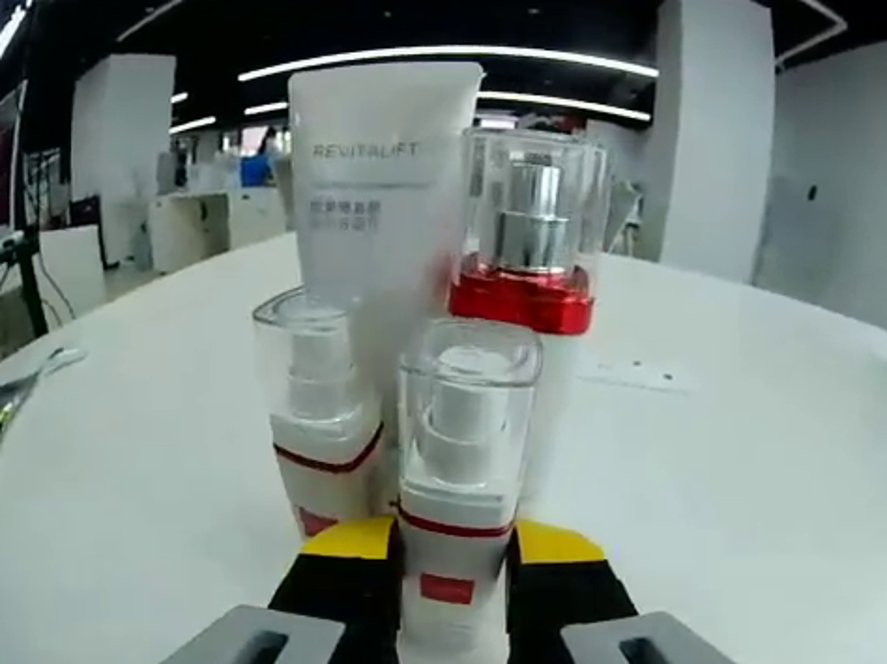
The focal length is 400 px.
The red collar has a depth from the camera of 10 cm.
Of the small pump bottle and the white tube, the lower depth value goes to the small pump bottle.
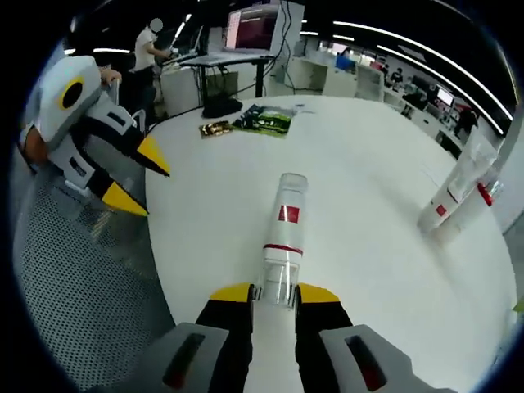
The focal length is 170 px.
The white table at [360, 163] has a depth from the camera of 28 cm.
